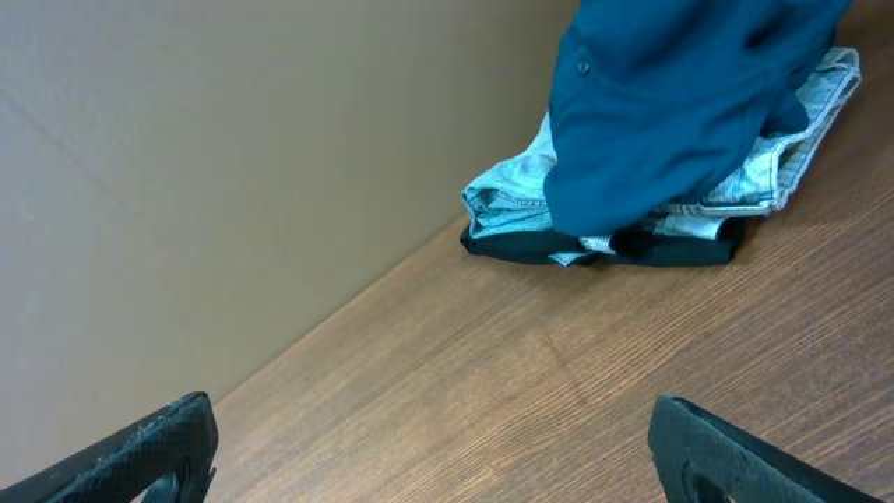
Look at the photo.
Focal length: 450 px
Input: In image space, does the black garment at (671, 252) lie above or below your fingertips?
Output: Above
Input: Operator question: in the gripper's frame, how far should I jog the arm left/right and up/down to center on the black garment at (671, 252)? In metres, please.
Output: Right 0.158 meters, down 0.061 meters
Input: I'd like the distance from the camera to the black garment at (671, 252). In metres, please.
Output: About 0.315 meters
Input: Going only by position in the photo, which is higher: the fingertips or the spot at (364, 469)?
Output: The fingertips
